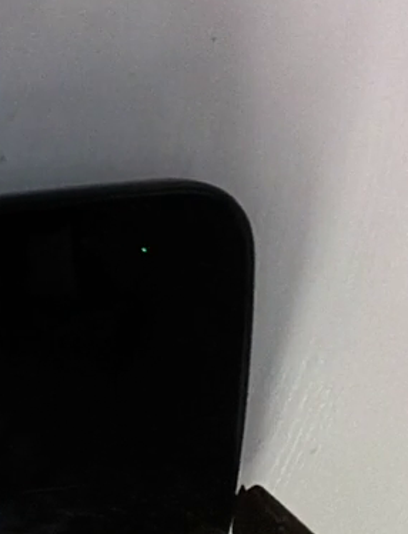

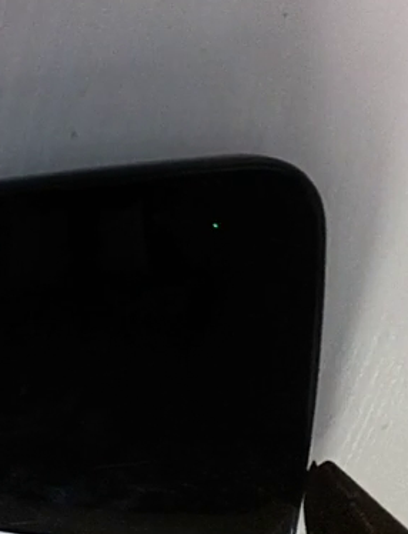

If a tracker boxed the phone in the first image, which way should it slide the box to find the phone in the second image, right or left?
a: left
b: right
b
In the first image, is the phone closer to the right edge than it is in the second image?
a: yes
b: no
b
